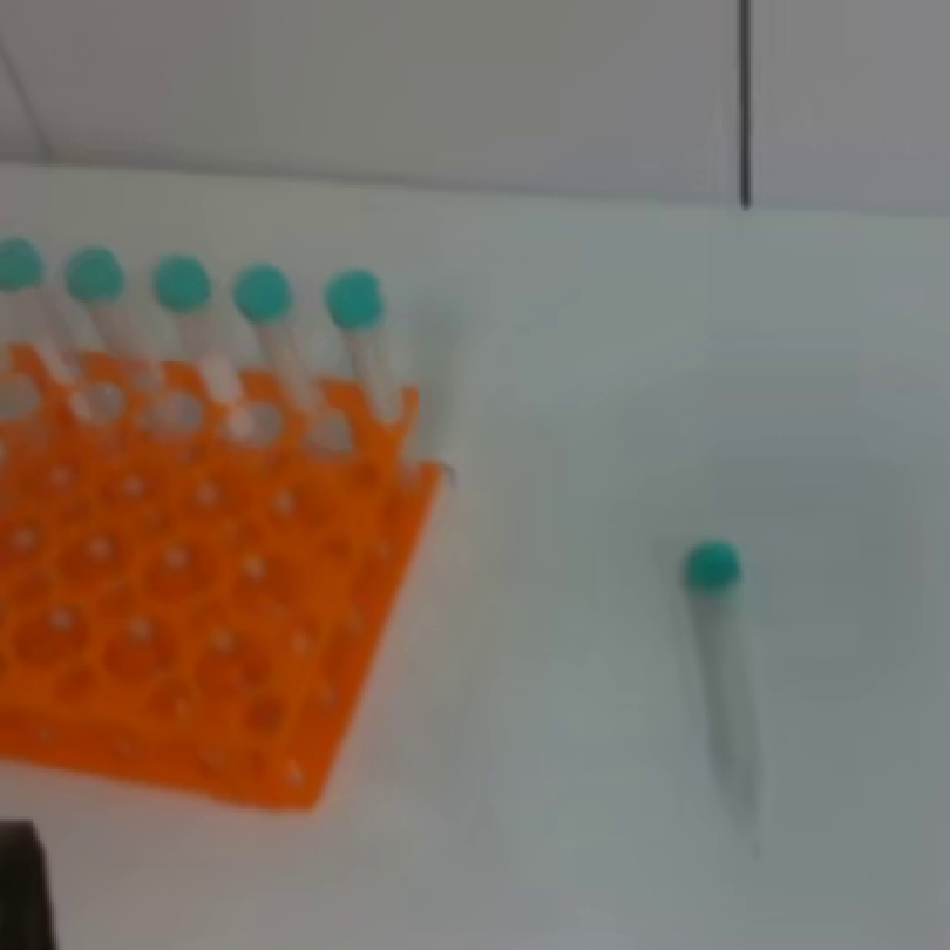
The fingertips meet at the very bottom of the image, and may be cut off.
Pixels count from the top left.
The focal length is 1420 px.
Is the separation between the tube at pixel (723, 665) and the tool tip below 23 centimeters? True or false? false
